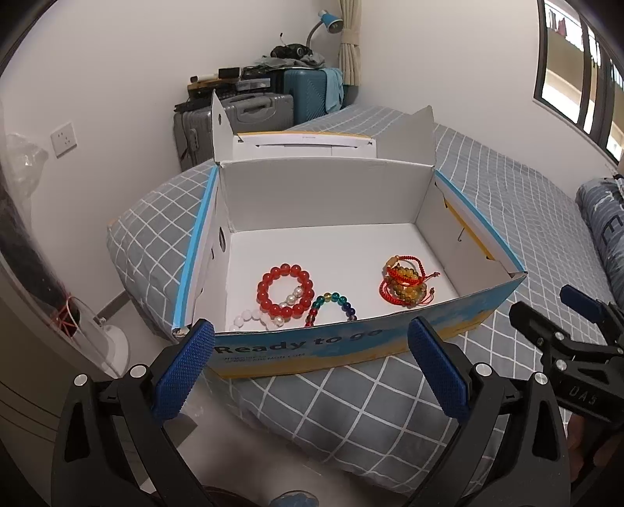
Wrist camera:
Give me the range from the camera to point (475, 268).
roughly 27.0cm
What is the depth value of point (512, 307)?
roughly 11.6cm
distance from camera to point (316, 232)?
roughly 37.4cm
camera distance: point (458, 150) less than point (439, 125)? True or false?
true
Which of point (296, 344) and point (267, 122) is at the greater distance from the camera?
point (267, 122)
